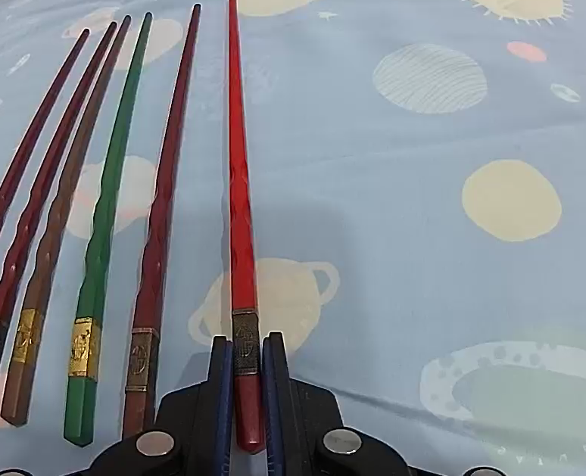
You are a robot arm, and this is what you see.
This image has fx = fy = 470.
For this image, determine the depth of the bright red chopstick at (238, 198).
It's about 15.9 cm away.
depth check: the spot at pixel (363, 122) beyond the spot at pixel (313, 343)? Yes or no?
yes
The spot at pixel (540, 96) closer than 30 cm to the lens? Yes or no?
yes
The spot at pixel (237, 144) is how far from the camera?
Somewhere near 17.6 cm.
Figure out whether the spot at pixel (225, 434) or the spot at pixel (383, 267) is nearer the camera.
The spot at pixel (225, 434) is nearer the lens.
